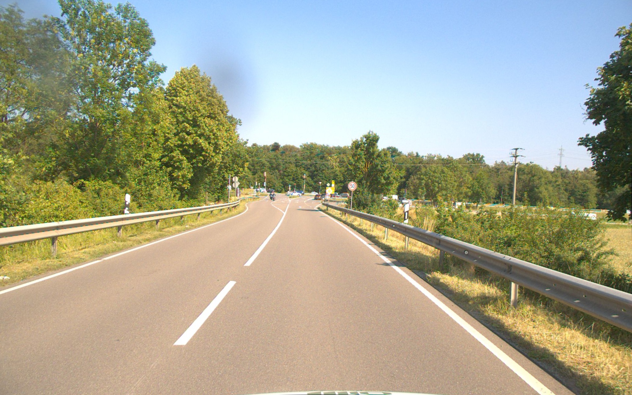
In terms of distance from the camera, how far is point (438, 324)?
249 inches

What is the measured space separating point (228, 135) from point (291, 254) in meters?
25.8

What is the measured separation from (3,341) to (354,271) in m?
6.58

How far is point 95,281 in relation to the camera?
29.6 feet

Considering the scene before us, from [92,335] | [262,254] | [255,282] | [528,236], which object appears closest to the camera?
[92,335]

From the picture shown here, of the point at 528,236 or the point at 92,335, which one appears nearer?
the point at 92,335

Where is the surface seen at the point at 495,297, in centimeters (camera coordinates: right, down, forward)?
(257, 144, 782)

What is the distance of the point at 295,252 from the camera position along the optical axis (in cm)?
1403

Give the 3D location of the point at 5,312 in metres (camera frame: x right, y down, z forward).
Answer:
(-4.01, 1.43, 6.75)

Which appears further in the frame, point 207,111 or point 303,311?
point 207,111

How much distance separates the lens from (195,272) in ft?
33.8

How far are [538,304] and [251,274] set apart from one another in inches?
200

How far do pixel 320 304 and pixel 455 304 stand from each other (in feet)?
6.24

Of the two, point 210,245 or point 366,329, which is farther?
point 210,245

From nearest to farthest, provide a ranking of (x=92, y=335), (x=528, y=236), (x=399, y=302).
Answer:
(x=92, y=335), (x=399, y=302), (x=528, y=236)

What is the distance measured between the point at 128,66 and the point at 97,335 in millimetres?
19889

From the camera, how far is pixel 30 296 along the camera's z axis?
301 inches

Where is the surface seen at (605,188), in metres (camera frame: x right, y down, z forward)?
(5.60, -0.11, 10.46)

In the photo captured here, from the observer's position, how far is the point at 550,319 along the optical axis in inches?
275

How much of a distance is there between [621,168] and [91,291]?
378 inches

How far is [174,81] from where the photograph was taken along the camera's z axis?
1461 inches

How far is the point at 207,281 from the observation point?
927cm

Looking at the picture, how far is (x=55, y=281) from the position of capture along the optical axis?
9.00 meters
